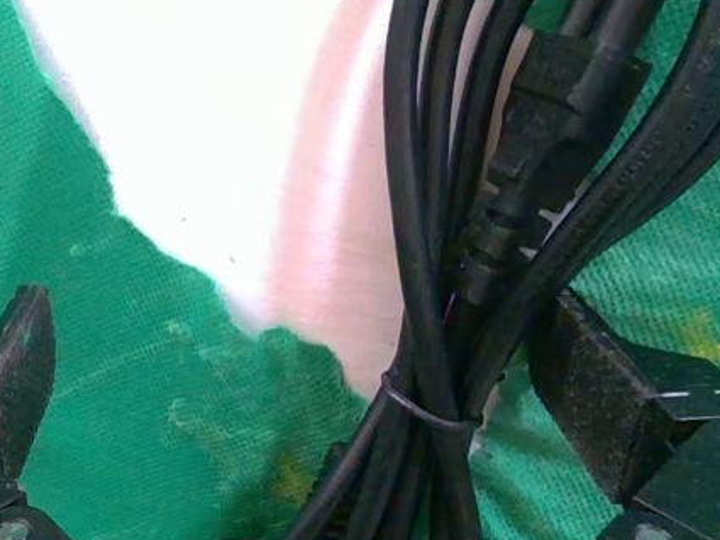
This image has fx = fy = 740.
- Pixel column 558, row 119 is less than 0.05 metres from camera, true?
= No
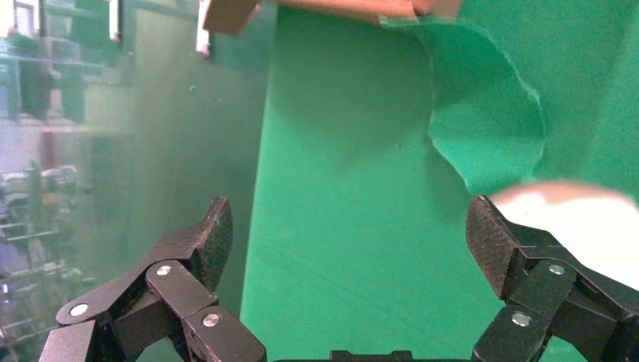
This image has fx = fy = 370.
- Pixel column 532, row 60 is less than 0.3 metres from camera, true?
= Yes
